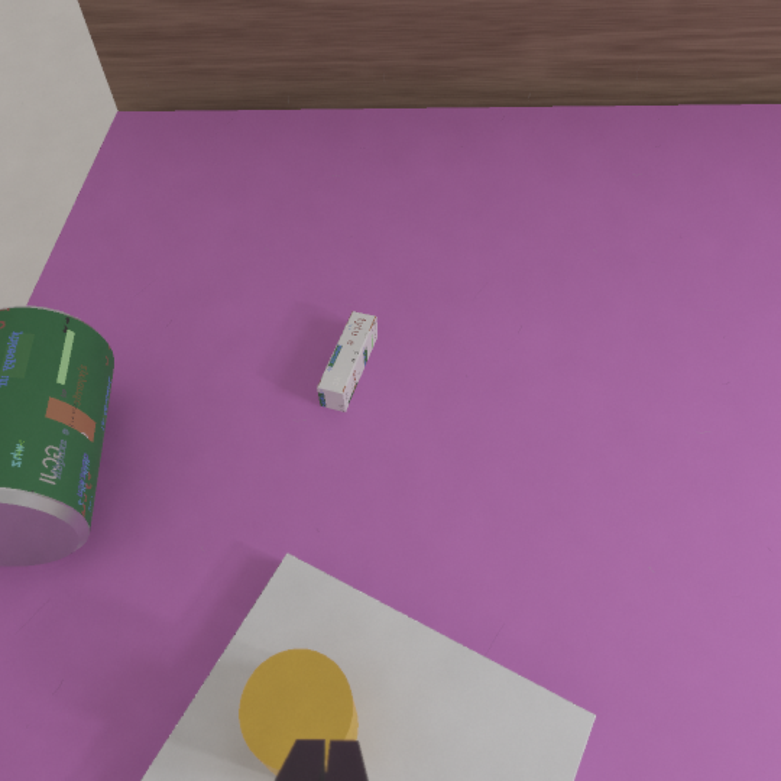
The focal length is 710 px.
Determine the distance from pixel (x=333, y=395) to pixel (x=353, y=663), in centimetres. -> 14 cm
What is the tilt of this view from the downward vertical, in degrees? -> 36°
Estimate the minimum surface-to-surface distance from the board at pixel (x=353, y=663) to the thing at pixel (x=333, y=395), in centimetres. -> 9 cm
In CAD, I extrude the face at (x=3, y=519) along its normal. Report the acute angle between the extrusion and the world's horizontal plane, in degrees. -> 0°
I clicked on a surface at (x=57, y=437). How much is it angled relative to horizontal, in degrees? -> 52°
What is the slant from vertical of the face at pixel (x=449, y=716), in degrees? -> 90°
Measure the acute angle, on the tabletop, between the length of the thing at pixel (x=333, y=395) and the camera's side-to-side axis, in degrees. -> 72°
